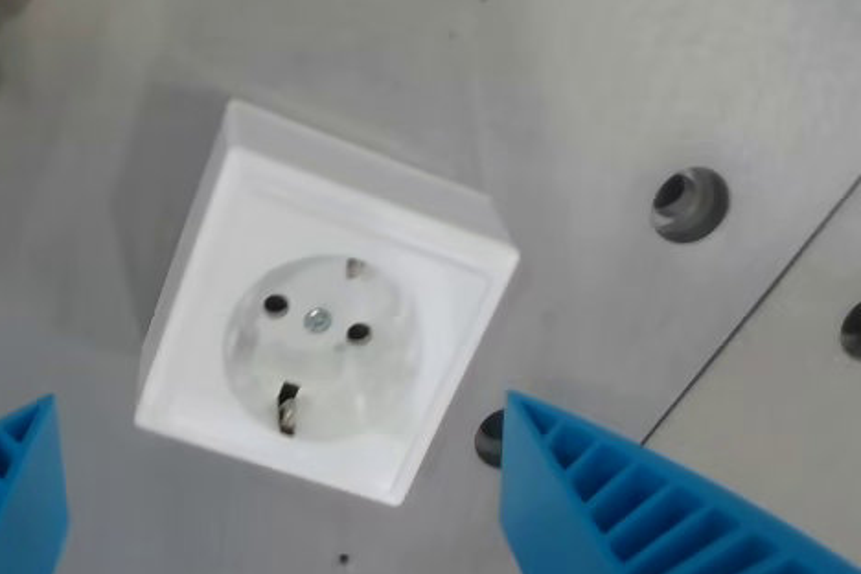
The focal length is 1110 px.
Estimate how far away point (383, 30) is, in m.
0.24
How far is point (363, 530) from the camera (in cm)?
29.9
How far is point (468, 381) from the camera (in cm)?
28.1
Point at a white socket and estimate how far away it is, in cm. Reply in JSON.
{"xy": [339, 276], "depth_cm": 22.9}
